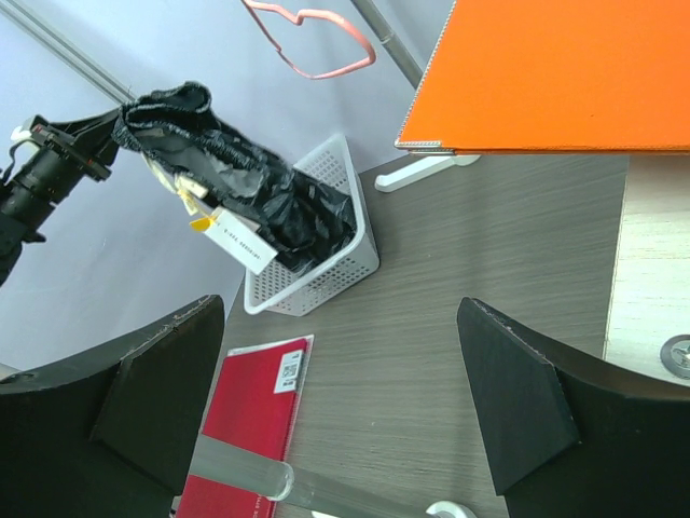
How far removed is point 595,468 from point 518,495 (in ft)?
0.122

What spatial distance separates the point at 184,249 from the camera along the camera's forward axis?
37.64 inches

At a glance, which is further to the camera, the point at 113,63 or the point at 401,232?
the point at 113,63

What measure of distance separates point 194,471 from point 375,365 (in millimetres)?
401

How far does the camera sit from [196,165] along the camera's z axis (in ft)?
1.867

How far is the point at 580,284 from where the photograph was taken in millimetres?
488

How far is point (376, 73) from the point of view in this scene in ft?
2.379

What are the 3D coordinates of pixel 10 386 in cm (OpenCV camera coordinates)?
(-5.4, 2.1, 6.7)

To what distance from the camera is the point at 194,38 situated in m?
0.753

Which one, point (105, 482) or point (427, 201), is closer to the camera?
point (105, 482)

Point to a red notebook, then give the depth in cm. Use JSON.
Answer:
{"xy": [259, 417], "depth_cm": 70.7}

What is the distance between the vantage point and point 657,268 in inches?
4.83

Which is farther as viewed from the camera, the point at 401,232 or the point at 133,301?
the point at 133,301

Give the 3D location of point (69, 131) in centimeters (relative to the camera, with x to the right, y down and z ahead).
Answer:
(-36.1, -16.6, 54.5)

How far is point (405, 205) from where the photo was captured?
2.522 feet

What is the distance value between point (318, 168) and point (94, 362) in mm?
850

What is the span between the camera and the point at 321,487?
0.966ft

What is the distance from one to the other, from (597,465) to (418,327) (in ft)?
1.786
